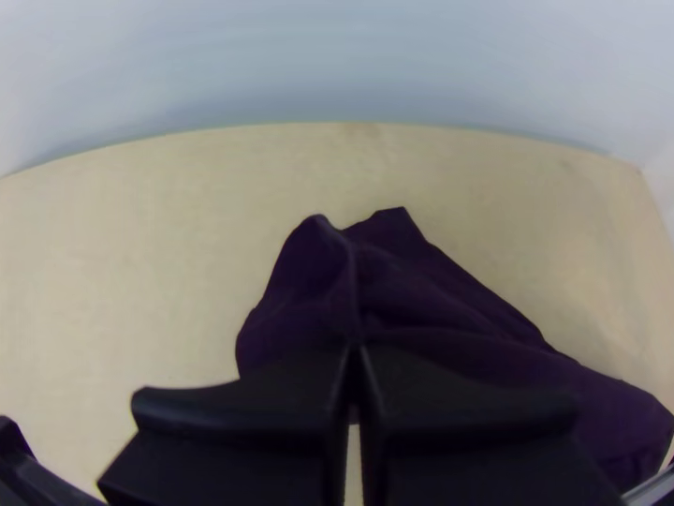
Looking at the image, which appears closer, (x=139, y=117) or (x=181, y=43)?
(x=181, y=43)

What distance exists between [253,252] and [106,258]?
5.88 inches

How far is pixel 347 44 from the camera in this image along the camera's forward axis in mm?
283

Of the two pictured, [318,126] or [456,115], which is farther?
[456,115]

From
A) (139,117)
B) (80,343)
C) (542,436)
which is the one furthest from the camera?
(139,117)

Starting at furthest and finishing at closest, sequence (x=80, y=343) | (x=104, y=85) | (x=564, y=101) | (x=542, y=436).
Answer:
1. (x=564, y=101)
2. (x=104, y=85)
3. (x=80, y=343)
4. (x=542, y=436)

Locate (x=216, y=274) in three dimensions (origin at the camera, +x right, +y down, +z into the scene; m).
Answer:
(-0.101, 0.017, 0.259)

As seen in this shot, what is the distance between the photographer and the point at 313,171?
311 mm

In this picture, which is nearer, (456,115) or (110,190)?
(110,190)

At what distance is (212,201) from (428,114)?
11.41 inches

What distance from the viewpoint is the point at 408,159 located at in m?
0.332

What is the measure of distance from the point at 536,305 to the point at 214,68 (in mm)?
409

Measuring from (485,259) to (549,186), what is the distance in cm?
16.9

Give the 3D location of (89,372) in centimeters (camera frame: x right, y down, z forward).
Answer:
(-21.9, 10.2, 20.8)

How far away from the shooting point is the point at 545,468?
0.031 metres

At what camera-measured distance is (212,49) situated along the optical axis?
256 mm

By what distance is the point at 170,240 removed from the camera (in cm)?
26.6

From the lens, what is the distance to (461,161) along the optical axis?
0.342 m

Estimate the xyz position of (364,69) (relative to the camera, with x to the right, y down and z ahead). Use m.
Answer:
(0.028, -0.203, 0.316)

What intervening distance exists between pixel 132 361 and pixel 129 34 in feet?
0.977

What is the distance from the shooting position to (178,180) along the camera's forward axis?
0.954 feet

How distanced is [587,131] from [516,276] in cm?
39.6

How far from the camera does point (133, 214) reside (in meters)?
0.271
